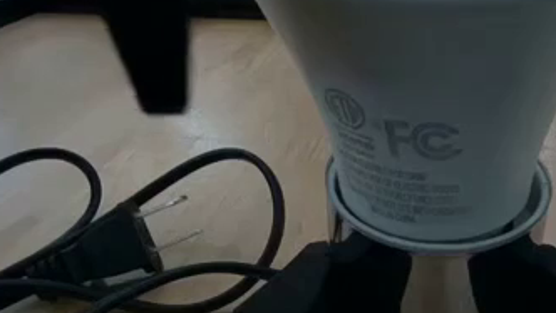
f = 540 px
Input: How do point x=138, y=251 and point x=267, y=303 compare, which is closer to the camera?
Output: Between point x=267, y=303 and point x=138, y=251, the nearer to the camera turns out to be point x=267, y=303.
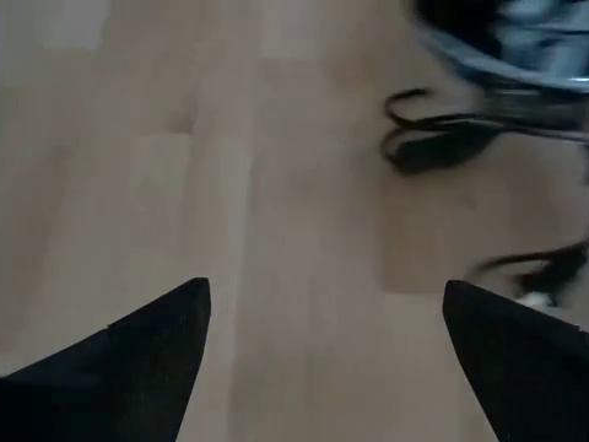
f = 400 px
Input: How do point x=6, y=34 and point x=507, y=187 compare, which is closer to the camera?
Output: Between point x=507, y=187 and point x=6, y=34, the nearer to the camera turns out to be point x=507, y=187.
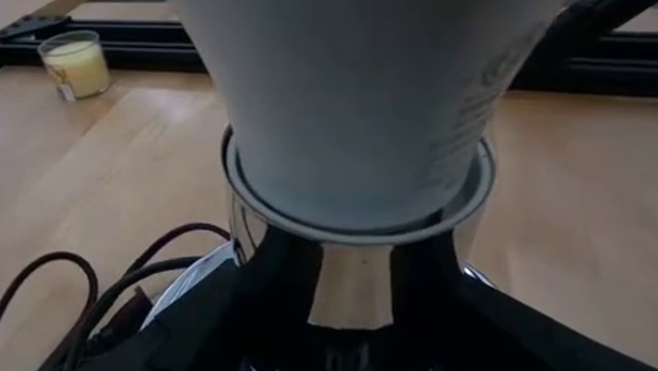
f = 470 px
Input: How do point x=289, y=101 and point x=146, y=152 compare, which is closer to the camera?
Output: Between point x=146, y=152 and point x=289, y=101, the nearer to the camera turns out to be point x=289, y=101.
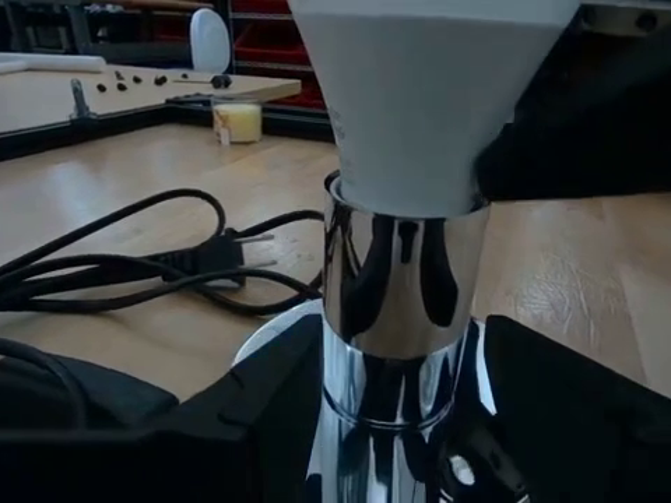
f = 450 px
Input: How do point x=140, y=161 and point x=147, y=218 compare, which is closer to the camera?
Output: Between point x=147, y=218 and point x=140, y=161, the nearer to the camera turns out to be point x=147, y=218.
